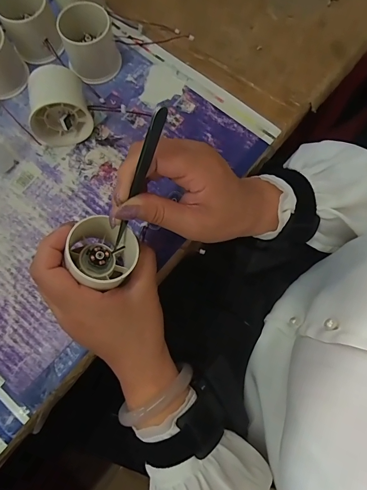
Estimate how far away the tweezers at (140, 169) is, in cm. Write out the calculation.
Opposite edges: (160, 107), (116, 249)
Real size parallel to the image plane ≈ 10.0 cm
Size in the image = sqrt((160 - 116)^2 + (249 - 107)^2) = 149 px
Focal length ≈ 320 px
Depth = focal length * real size / size in the image = 320 * 10.0 / 149 = 21.5 cm
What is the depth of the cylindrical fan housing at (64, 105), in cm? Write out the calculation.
Opposite edges: (59, 65), (59, 147)
Real size parallel to the image plane ≈ 8.0 cm
Size in the image = 147 - 65 = 82 px
Depth = focal length * real size / size in the image = 320 * 8.0 / 82 = 31.2 cm
